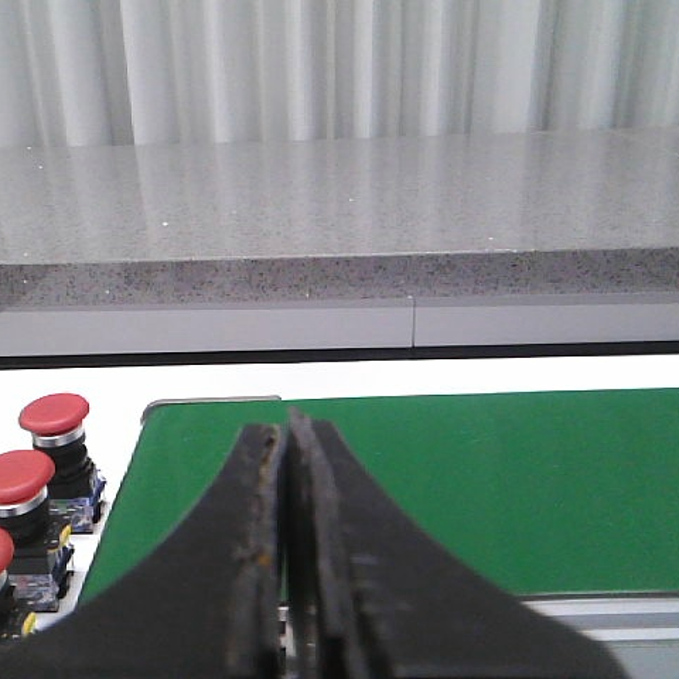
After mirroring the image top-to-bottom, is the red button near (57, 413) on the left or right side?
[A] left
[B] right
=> A
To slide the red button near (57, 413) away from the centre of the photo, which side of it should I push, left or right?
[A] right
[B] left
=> A
